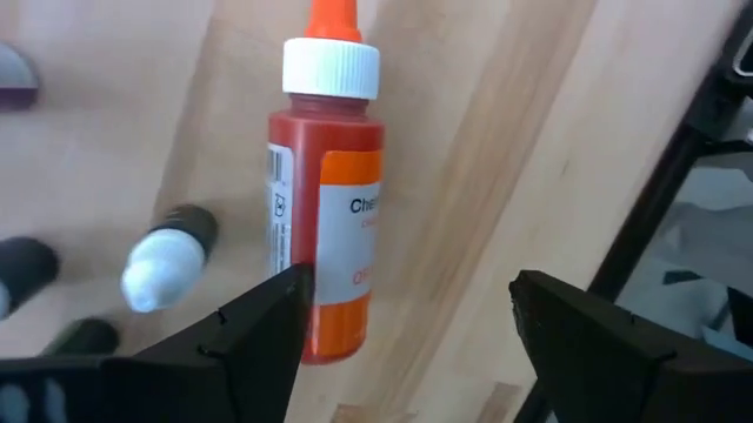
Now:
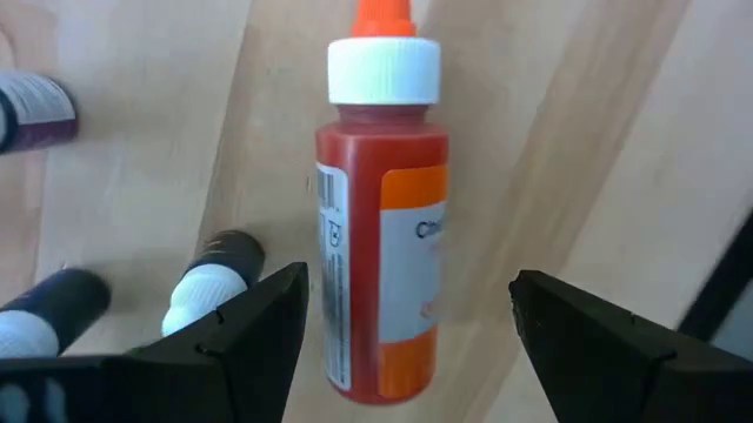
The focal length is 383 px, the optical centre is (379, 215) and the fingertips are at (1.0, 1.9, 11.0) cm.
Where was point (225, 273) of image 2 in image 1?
[182, 236]
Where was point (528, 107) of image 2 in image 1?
[456, 108]
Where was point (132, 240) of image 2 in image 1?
[86, 209]
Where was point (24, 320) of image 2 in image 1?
out of view
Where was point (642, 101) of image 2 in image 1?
[551, 107]
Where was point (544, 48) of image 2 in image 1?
[469, 59]
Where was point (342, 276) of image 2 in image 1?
[284, 243]
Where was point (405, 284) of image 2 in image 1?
[340, 253]
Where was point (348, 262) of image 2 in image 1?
[290, 231]
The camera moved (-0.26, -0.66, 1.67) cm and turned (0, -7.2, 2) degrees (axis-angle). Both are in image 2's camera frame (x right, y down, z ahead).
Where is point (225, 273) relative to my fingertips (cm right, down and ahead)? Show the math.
Same point in image 1: (182, 236)
Lens distortion: small
Corrected for the turn = (182, 236) rotated by (0, 7.2, -2) degrees = (240, 241)
Disparity in y = 241 − 273 = -32 px
Pixels from centre = 241 − 215 = 26 px
Depth = (focal length × move down − pixels from centre × move ahead) / disparity = (383 × (-0.66) − 26 × 1.67) / (-32) = (-252.78 − 43.42) / (-32) = -296.2 / (-32) = 9.3 cm
Right of the camera = (x − centre x) × depth / focal length = (225 − 379) × 9.3 / 383 = -3.7 cm
Down from the camera = (y − centre y) × depth / focal length = (273 − 215) × 9.3 / 383 = 1.4 cm
From the fingertips = (right, down, depth) − fingertips = (-3.7, 1.4, 9.3) − (1.0, 1.9, 11.0) = (-4.7, -0.5, -1.7) cm
Would the fingertips close on that exact spot? maybe
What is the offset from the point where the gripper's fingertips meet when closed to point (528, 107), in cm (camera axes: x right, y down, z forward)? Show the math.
Same point in image 1: (456, 108)
Lens distortion: small
Corrected for the turn = (456, 108) rotated by (0, 7.2, -2) degrees = (504, 101)
Disparity in x = 504 − 528 = -24 px
Pixels from centre = 504 − 379 = 125 px
Depth = (focal length × move right − pixels from centre × move ahead) / disparity = (383 × (-0.26) − 125 × 1.67) / (-24) = (-99.58 − 208.75) / (-24) = -308.33 / (-24) = 12.8 cm
Right of the camera = (x − centre x) × depth / focal length = (528 − 379) × 12.8 / 383 = 5.0 cm
Down from the camera = (y − centre y) × depth / focal length = (107 − 215) × 12.8 / 383 = -3.6 cm
From the fingertips = (right, down, depth) − fingertips = (5.0, -3.6, 12.8) − (1.0, 1.9, 11.0) = (4.0, -5.5, 1.8) cm
Would the fingertips close on that exact spot? no
